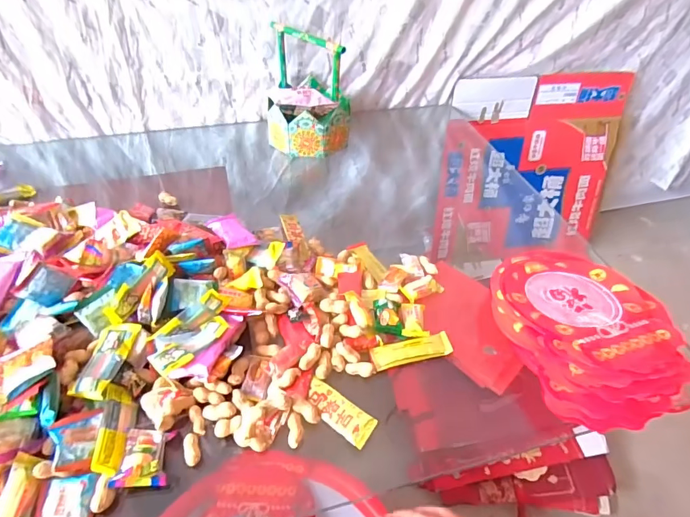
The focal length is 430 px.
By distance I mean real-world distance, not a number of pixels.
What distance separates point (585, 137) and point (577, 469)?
0.850m

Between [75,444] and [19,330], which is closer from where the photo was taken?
[75,444]

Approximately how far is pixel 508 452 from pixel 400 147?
734 mm

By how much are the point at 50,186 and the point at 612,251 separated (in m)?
1.627

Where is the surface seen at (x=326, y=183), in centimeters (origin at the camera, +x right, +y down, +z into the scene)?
(-4.7, -19.3, 110.6)

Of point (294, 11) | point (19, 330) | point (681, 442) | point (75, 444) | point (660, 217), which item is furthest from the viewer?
point (660, 217)

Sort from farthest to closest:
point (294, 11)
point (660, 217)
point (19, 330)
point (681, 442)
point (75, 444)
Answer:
point (660, 217)
point (681, 442)
point (294, 11)
point (19, 330)
point (75, 444)

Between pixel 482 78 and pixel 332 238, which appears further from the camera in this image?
pixel 332 238

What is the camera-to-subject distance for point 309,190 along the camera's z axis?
1.101 metres

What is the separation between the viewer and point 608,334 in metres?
0.497

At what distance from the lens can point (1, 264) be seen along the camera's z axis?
528 mm

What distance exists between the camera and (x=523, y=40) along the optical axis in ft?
3.246

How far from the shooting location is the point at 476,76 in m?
1.023

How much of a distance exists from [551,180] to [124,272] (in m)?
1.138

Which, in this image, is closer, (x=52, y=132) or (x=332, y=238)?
(x=52, y=132)

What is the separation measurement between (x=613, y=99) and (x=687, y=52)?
0.240m

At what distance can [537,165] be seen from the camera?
1.193 metres

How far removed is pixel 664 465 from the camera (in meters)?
0.888

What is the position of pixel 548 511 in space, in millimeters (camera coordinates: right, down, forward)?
(392, 489, 828)

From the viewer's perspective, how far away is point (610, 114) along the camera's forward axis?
45.83 inches

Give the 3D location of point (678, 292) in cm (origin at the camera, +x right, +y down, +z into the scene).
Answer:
(99.9, 10.1, 128.3)

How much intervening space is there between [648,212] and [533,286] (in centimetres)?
122.5

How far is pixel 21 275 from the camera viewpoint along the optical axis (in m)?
0.527
